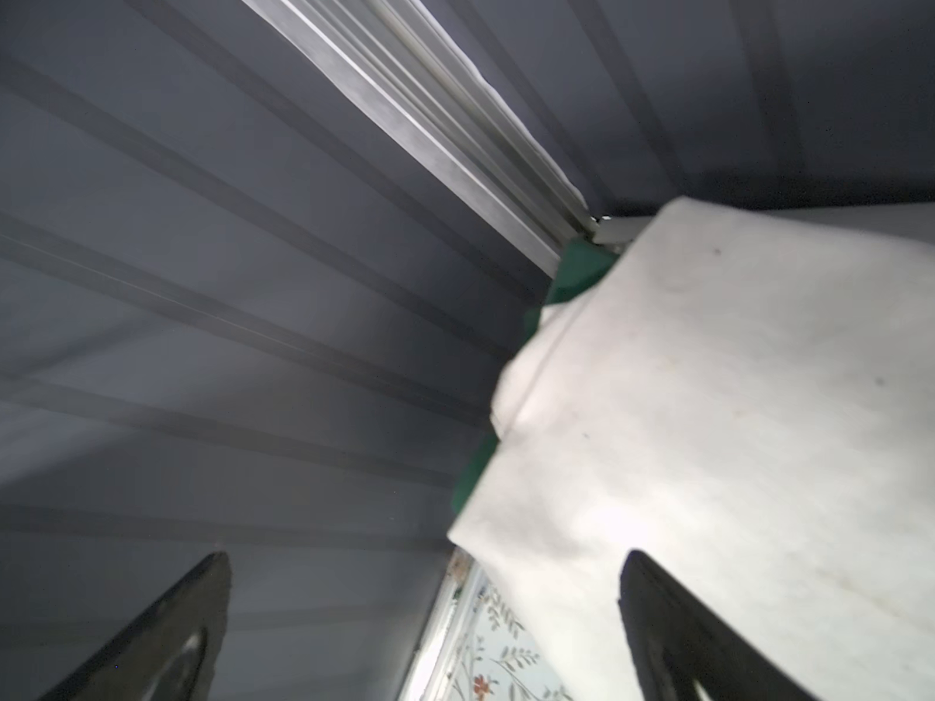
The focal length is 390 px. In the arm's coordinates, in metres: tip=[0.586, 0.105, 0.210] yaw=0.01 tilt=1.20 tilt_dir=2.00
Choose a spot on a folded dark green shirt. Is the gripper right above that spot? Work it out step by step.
Folded dark green shirt: at (581, 267)
Spot straight below the gripper: (616, 590)
Gap right in the image ≈ 0.019 m (measured parallel to the ground, though from here the point appears left of the landing spot)
Gap up in the image ≈ 0.161 m
Image right, in the arm's axes = (cos(yaw), sin(yaw)) = (cos(0.01), sin(0.01)) = (1.000, 0.010)
Image up, in the arm's axes = (-sin(yaw), cos(yaw)) = (-0.010, 1.000)
Move = gap right × image right + gap up × image up = 0.019 × (1.000, 0.010) + 0.161 × (-0.010, 1.000) = (0.017, 0.161) m
New position = tip + move = (0.586, 0.105) + (0.017, 0.161) = (0.603, 0.266) m
Distance to move = √(0.017² + 0.161²) = 0.162 m
Lined up (within 0.02 m)? 0.162 ≥ 0.02, so no
